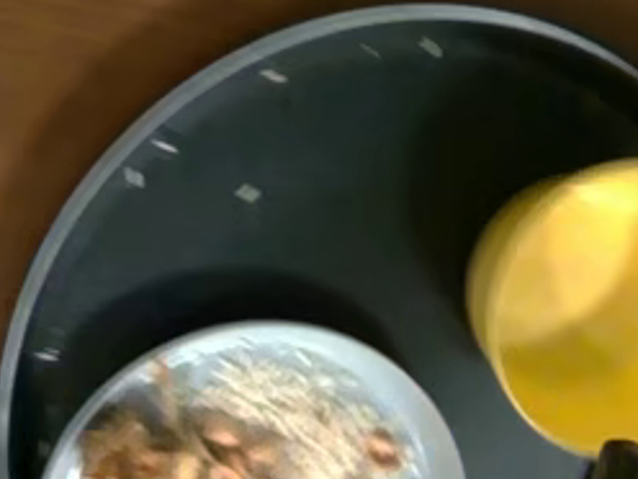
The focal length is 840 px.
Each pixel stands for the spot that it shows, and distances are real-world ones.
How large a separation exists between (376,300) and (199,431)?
3.80 inches

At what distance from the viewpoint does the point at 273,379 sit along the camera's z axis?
0.36 m

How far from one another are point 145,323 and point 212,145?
80 millimetres

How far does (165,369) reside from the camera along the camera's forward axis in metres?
0.34

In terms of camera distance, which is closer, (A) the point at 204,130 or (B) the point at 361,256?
(A) the point at 204,130

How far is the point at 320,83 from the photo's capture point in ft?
1.16

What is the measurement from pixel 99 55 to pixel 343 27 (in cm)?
9.9

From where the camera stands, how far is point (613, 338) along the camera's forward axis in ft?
1.31

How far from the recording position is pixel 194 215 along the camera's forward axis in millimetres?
348

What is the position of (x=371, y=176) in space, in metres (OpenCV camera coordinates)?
(0.021, -0.027, 0.368)

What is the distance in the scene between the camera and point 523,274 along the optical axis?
0.38 m

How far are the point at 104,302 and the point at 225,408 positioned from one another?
0.07 meters

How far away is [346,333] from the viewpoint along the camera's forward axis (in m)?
0.38

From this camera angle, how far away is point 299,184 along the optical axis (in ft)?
1.18

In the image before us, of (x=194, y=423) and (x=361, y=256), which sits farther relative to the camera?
(x=361, y=256)

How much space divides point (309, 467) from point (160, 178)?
14.0 cm

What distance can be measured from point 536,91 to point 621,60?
3.6 centimetres

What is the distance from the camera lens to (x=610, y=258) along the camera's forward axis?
1.304 feet

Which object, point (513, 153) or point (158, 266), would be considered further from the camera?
point (513, 153)

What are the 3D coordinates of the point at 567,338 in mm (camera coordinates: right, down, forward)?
(108, 44, 396)

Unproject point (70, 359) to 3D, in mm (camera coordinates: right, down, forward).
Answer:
(-105, 51, 344)
